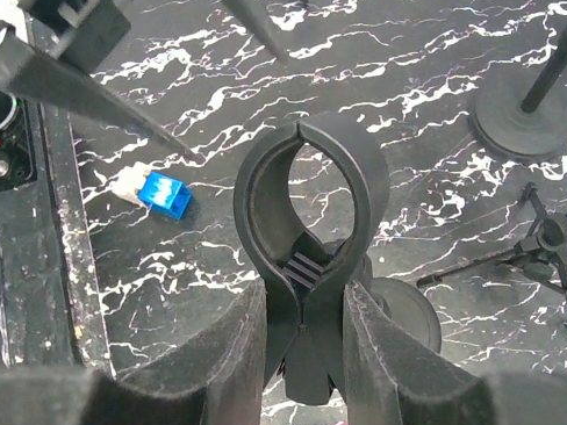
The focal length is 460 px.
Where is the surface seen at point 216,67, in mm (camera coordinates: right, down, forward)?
(-80, -175, 564)

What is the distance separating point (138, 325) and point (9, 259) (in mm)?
170

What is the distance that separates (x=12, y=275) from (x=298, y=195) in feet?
1.048

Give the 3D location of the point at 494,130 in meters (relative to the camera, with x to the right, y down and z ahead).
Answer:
(0.226, -0.088, 0.478)

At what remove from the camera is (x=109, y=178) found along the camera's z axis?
52.7 centimetres

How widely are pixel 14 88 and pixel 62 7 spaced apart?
0.189 feet

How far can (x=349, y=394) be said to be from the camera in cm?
10.9

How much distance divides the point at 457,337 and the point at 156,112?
0.416 meters

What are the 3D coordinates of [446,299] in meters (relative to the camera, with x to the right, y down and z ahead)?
(0.162, 0.086, 0.439)

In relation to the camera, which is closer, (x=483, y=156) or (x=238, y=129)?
(x=483, y=156)

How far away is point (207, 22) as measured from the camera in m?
0.590

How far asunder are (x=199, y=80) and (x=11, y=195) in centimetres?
25.3

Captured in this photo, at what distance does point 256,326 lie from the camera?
0.333ft

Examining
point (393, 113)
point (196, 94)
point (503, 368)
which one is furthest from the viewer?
point (196, 94)

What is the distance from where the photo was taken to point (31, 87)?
0.202 metres

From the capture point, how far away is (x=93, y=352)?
1.519 feet

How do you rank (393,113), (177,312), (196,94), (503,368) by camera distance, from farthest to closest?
(196,94), (393,113), (177,312), (503,368)

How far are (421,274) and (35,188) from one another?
440 millimetres

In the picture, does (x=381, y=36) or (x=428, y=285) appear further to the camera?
(x=381, y=36)

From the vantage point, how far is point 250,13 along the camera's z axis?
25.5cm

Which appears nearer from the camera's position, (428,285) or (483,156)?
(428,285)

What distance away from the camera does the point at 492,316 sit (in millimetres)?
428

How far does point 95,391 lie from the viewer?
0.034 m
